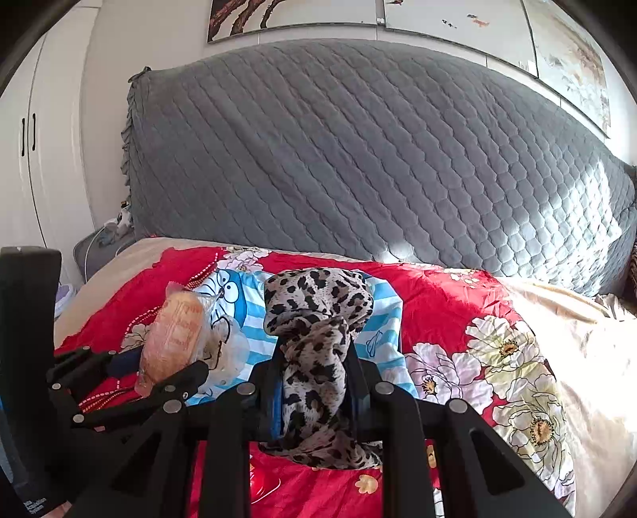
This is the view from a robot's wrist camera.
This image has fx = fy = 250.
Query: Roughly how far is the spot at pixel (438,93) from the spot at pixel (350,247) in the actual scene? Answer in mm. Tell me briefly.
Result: About 439 millimeters apart.
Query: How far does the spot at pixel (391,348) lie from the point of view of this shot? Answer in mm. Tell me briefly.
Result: About 259 millimeters from the camera.
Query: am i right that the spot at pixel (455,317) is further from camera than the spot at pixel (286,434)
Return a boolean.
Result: true
